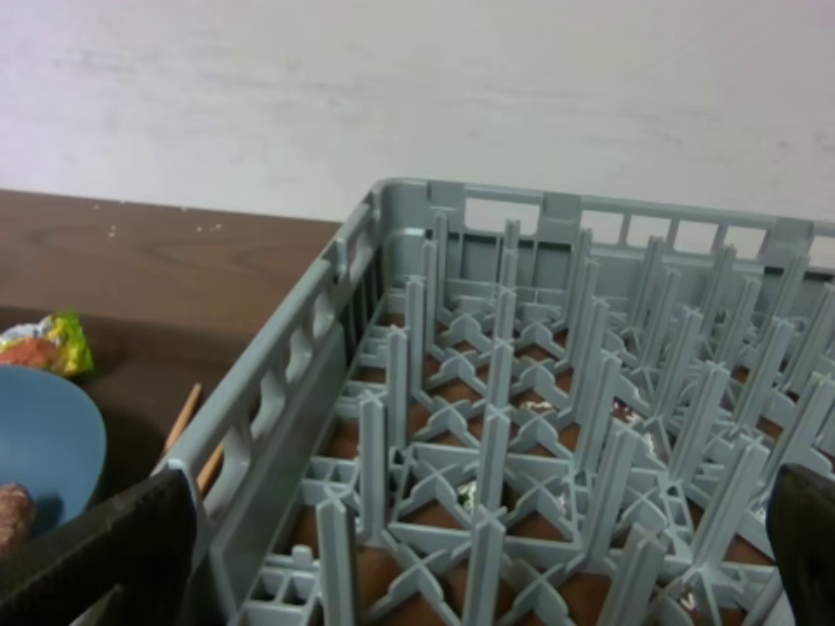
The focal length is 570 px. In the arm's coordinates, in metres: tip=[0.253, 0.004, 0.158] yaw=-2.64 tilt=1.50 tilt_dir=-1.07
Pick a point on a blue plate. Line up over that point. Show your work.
Blue plate: at (18, 425)
Spot straight below the gripper: below the picture
Error right in the picture ~ -0.232 m
Error up in the picture ~ 0.155 m
Picture right, in the arm's axes = (cos(yaw), sin(yaw)) = (cos(-2.64), sin(-2.64)) = (-0.877, -0.481)
Picture up, in the arm's axes = (-sin(yaw), cos(yaw)) = (0.481, -0.877)
Move = error right * picture right + error up * picture up = -0.232 * (-0.877, -0.481) + 0.155 * (0.481, -0.877) = (0.278, -0.024) m
New position = tip + move = (0.253, 0.004) + (0.278, -0.024) = (0.531, -0.020) m
Distance to move = sqrt(0.278**2 + (-0.024)**2) = 0.279 m
Lined up before the move (within 0.02 m)? 0.279 >= 0.02, so no
